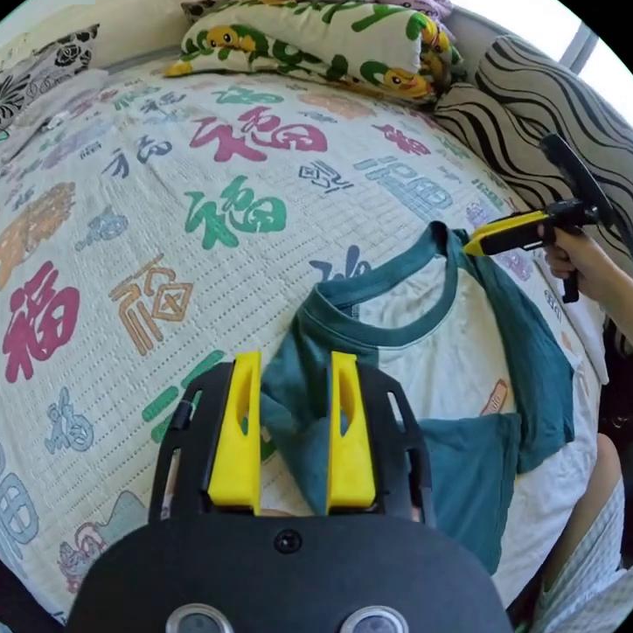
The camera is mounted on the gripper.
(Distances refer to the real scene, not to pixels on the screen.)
1. Measure the point at (465, 218) to the point at (451, 438), straight line.
14.4 inches
2. Who's farther from the camera here, the point at (465, 218) or the point at (106, 402)?
The point at (465, 218)
3. How far is the point at (472, 195) from where the picture was taken?
17.4 inches
4. Let me know the depth of the point at (451, 438).
7.7 inches
5. In this picture, how far from the camera is the point at (460, 455)?
7.5 inches
6. Is the separation between the point at (463, 465) and the camera under 11 inches?
Yes
7. Compute the norm of the vector from the point at (472, 195) to the point at (460, 455).
19.8 inches
